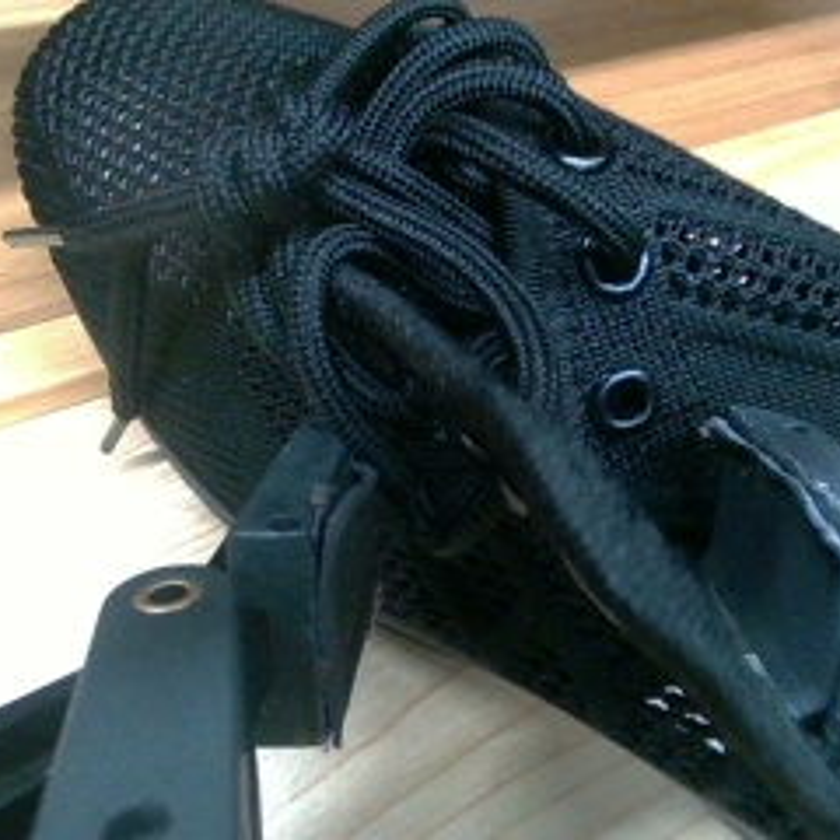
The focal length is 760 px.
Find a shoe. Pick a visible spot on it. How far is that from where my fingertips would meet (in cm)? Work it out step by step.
Where the fingertips would meet: at (545, 463), depth: about 11.2 cm
Shoe: at (379, 243), depth: about 9.2 cm
Forward = object depth - fingertip depth = 9.2 - 11.2 = -2.0 cm
Right of the fingertips: about -2.2 cm
Down from the fingertips: about -2.8 cm
Distance = sqrt(forward^2 + right^2 + down^2) = sqrt((-2.0)^2 + (-2.2)^2 + (-2.8)^2) = 4.1 cm
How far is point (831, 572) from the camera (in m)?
0.075
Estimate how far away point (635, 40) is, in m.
0.310
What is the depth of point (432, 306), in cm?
9.5
